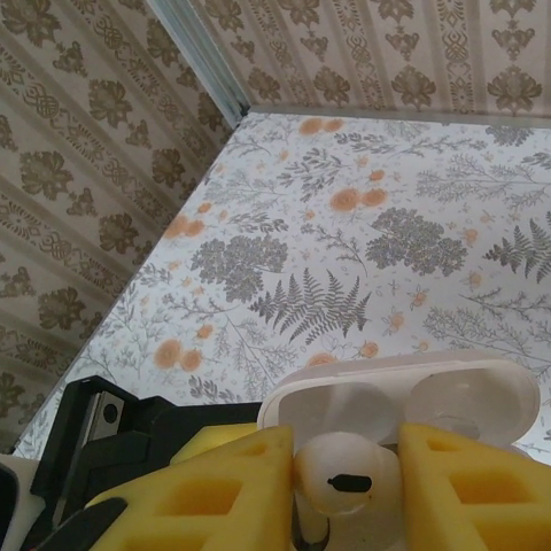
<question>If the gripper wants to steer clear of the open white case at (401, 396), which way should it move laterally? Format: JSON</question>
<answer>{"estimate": "left"}</answer>
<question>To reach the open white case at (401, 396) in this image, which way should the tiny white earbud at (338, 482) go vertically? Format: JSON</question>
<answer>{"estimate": "up"}</answer>
